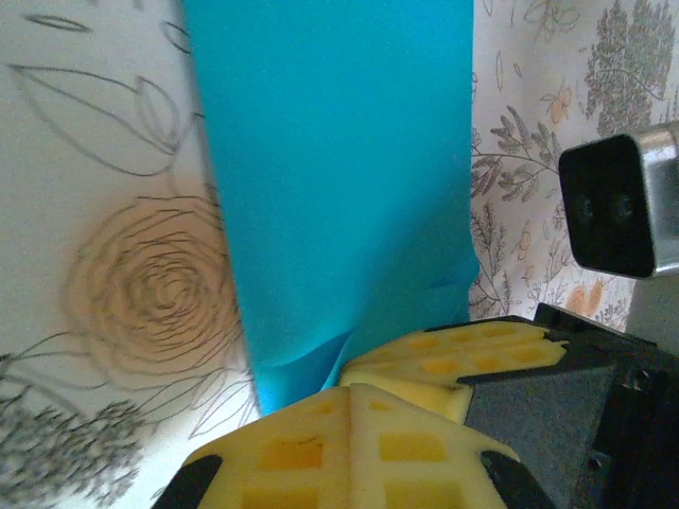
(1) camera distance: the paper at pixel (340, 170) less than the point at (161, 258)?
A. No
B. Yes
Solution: A
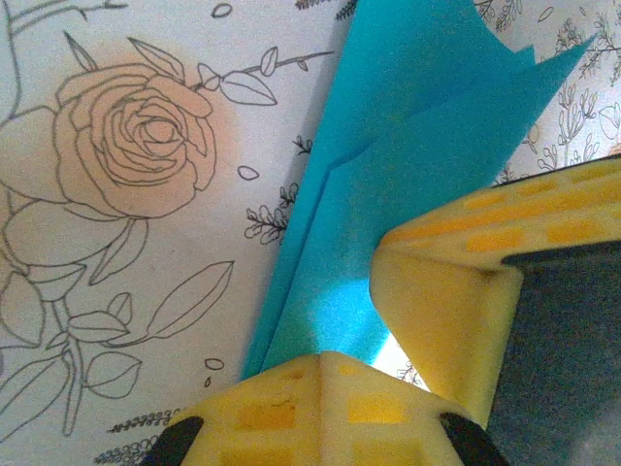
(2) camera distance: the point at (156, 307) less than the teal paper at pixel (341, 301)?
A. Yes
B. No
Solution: A
